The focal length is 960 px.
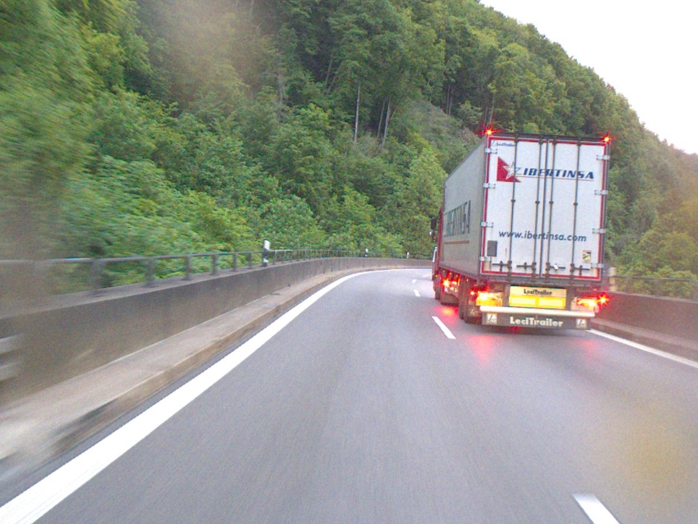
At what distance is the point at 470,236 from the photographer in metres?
22.0

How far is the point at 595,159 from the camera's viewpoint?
18.5 metres

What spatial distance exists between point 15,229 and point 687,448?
592 inches

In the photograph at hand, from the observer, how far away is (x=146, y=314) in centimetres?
1239

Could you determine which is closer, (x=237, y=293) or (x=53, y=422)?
(x=53, y=422)

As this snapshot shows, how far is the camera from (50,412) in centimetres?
785

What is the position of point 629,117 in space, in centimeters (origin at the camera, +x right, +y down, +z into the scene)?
(543, -267, 1823)

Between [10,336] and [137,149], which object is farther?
[137,149]

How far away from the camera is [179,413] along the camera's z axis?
9108mm

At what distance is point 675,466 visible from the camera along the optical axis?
7140 mm

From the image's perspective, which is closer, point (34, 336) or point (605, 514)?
point (605, 514)

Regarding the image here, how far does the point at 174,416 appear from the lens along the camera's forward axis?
8914mm

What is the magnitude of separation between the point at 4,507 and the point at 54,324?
3276 millimetres

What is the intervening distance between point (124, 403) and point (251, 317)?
9873 millimetres

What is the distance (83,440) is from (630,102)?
13.5 meters

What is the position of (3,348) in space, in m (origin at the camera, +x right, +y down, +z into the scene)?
(-2.64, 0.63, 7.51)

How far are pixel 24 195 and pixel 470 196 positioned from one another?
998 cm

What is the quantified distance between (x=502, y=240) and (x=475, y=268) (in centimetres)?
187

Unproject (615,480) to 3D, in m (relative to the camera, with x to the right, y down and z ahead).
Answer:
(1.88, 1.47, 6.66)

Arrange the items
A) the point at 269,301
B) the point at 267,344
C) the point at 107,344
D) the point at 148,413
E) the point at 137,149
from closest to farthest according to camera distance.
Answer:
1. the point at 148,413
2. the point at 107,344
3. the point at 267,344
4. the point at 269,301
5. the point at 137,149

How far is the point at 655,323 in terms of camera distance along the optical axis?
2032 cm

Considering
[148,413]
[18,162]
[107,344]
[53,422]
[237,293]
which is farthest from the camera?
[237,293]

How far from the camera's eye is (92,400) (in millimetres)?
8547
